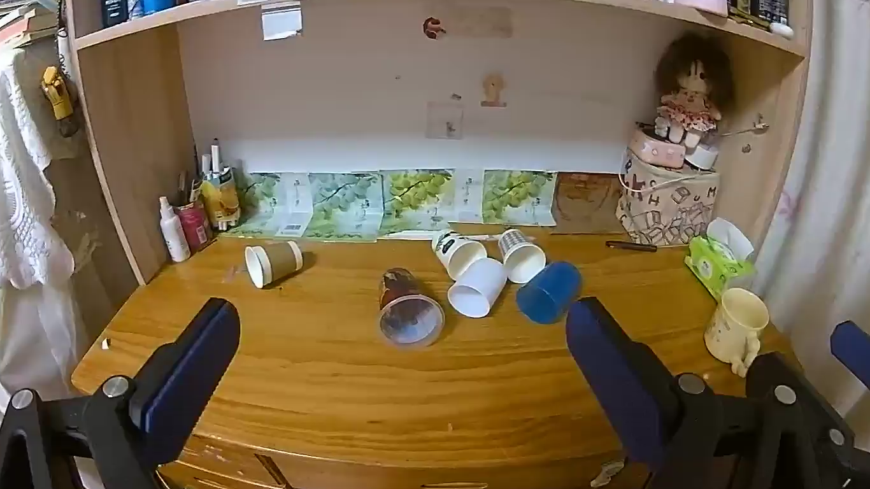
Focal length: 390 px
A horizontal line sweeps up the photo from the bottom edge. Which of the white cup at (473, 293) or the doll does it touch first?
the white cup
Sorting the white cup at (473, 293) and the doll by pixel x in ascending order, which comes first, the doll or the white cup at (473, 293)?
the white cup
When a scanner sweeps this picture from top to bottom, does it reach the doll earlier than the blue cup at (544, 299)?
yes
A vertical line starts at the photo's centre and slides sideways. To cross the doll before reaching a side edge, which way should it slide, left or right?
right
